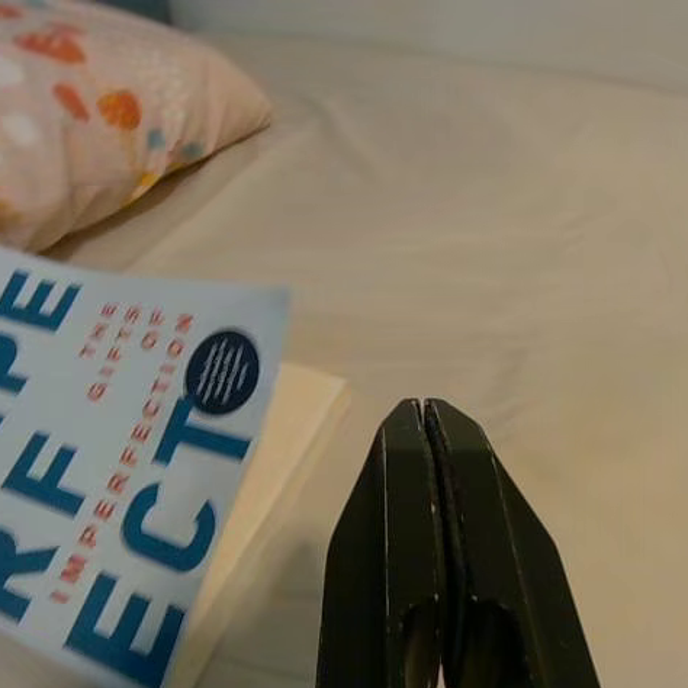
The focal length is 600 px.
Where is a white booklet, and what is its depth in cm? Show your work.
Pixel: (89, 407)
Endpoints: (45, 654), (106, 274)
Apparent span = sqrt((106 - 45)^2 + (654 - 274)^2) = 385 px
Physical span ≈ 15.2 cm
Depth = focal length * physical span / apparent span = 600 * 15.2 / 385 = 23.7 cm
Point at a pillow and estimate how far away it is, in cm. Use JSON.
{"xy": [52, 108], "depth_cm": 38.0}
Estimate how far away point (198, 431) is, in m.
0.217
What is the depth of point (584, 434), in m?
0.265
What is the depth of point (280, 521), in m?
0.228
